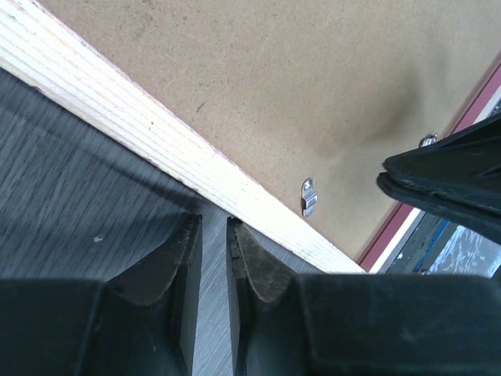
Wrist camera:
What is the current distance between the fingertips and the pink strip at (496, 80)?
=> 0.244m
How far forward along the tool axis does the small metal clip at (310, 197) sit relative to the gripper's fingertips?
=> 0.026m
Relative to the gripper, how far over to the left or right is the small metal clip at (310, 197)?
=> right 0.048m
